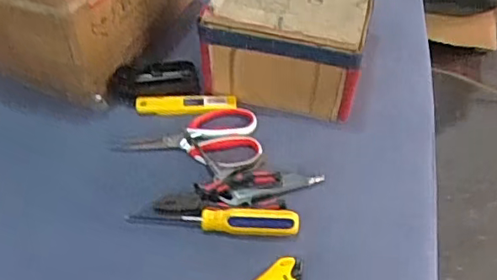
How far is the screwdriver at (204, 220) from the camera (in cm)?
66.9
